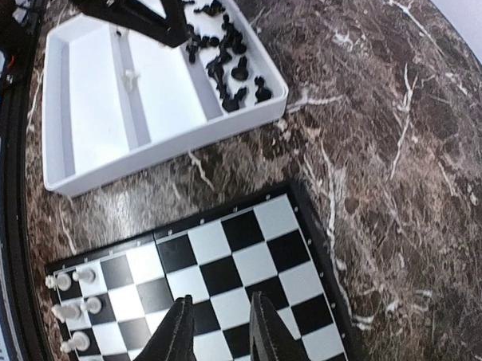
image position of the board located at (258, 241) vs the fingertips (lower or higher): higher
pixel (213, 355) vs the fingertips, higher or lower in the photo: lower
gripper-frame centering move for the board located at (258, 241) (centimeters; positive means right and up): 3, -7
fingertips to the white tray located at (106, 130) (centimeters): 27
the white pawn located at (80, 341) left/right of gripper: left
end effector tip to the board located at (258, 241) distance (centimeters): 14
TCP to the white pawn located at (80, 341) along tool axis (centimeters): 5
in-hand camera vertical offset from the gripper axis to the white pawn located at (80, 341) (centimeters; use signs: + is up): -15
